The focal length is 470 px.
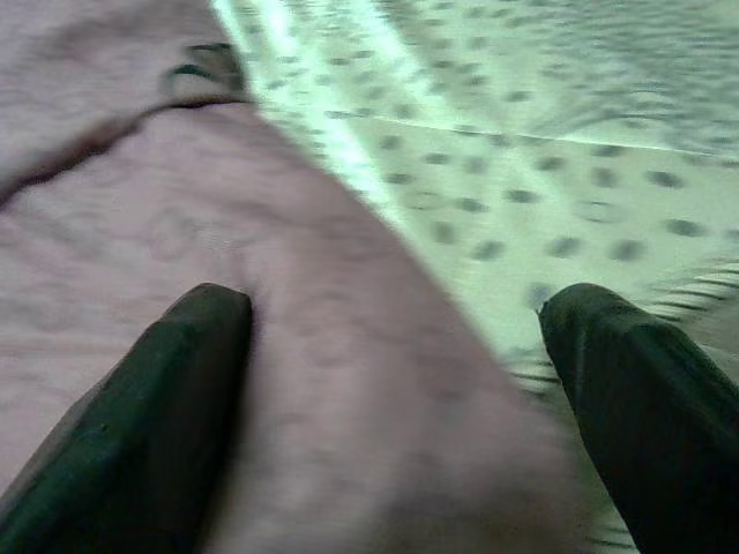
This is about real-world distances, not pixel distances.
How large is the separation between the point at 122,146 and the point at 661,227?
0.470 ft

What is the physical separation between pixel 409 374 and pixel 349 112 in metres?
0.106

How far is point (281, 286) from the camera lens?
95mm

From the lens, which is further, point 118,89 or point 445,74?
point 445,74

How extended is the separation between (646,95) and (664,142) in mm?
21

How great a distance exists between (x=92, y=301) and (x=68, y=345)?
11 millimetres

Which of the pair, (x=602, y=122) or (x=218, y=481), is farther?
(x=602, y=122)

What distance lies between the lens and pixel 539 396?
0.089m

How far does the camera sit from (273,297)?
0.094 metres

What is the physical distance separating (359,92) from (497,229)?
74 mm

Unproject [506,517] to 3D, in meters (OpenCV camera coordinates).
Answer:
(0.022, 0.039, 0.075)

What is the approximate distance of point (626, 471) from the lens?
7.2 cm

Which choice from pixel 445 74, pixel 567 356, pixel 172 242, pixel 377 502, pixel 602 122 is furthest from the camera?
pixel 445 74

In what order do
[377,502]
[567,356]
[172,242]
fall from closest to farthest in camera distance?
[377,502], [567,356], [172,242]

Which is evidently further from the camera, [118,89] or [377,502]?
[118,89]

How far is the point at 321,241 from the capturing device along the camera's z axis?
0.108 meters

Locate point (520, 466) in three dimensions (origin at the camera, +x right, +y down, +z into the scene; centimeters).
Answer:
(2.5, 3.2, 7.8)

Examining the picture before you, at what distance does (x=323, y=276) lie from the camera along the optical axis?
0.097 meters

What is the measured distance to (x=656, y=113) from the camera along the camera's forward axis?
140 millimetres

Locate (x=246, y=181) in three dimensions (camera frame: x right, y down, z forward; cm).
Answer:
(-3.2, -2.4, 12.3)

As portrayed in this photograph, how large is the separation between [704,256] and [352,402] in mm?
96

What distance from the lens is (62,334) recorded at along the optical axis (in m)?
0.105

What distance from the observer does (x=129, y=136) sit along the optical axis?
0.418 ft
